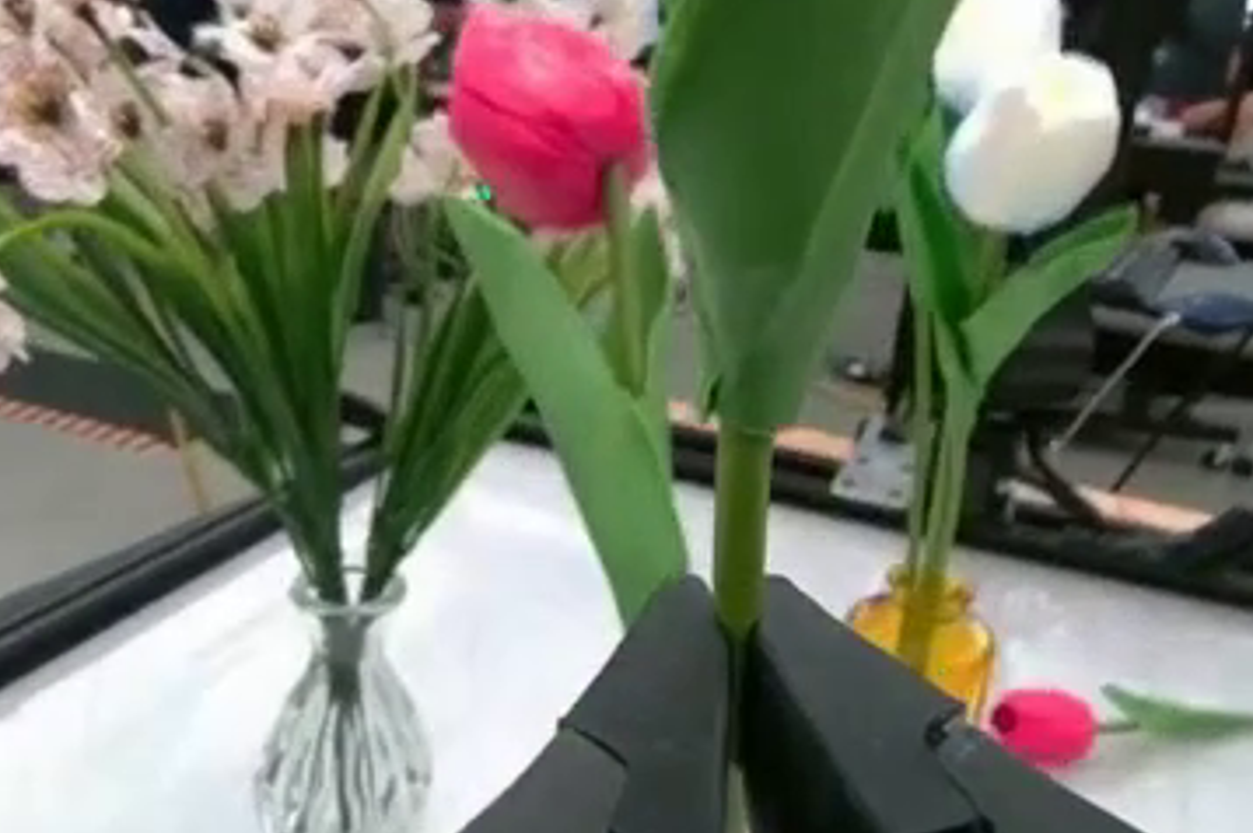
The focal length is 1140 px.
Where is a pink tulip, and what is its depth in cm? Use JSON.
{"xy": [544, 103], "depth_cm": 20.3}
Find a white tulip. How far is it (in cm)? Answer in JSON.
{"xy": [1034, 141], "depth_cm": 27.1}
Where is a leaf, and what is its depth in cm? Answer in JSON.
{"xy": [596, 425], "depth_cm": 20.3}
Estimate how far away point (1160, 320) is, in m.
1.219
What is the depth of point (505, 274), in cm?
20.7
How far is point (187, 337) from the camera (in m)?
0.289
